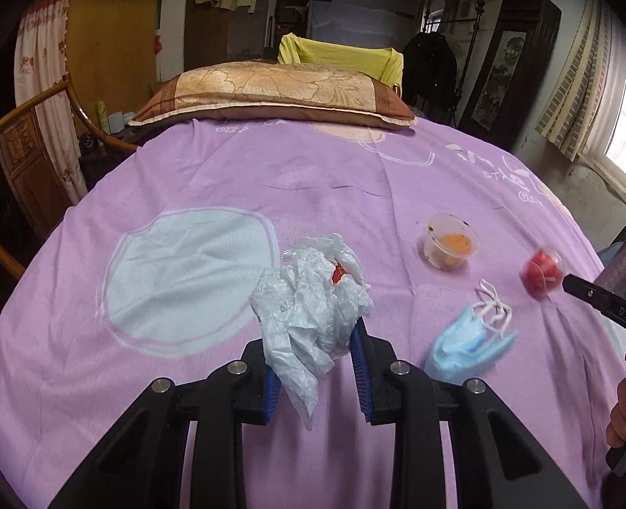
Query: So how far away from us is point (201, 196) in this picture in centimeters? No need to be exact. Reply in plain English.
Result: Depth: 24 centimeters.
Query: how far apart point (247, 317) and point (445, 425)
Report lengths in centimeters. No need to be exact. Reply in plain English.
Result: Roughly 14 centimeters.
Query: How far does the camera sit from point (247, 317) in centimeters? No need to be exact. Reply in plain English.
Result: I'd estimate 16 centimeters.
Query: am i right that point (246, 189) is further from camera than point (445, 425)
Result: Yes
Query: Which is farther away in this picture, point (196, 179) or point (285, 355)? Reply in plain English.
Result: Point (196, 179) sits farther back.
Query: How far does point (406, 58) sit from point (201, 196) in centimeters? No need to be exact. Reply in plain English.
Result: Best guess: 239 centimeters.
